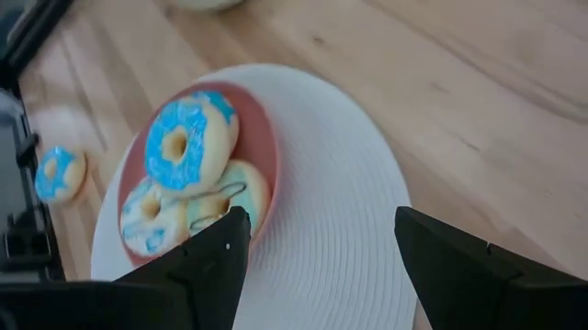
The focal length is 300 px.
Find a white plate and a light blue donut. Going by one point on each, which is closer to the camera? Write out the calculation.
White plate: at (327, 282), depth ≈ 22.8 cm
Light blue donut: at (48, 184), depth ≈ 39.6 cm
Compare the depths: 22.8 < 39.6
Closer: white plate
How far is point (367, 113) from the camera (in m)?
0.248
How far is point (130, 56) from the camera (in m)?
0.432
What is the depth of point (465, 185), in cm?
20.4
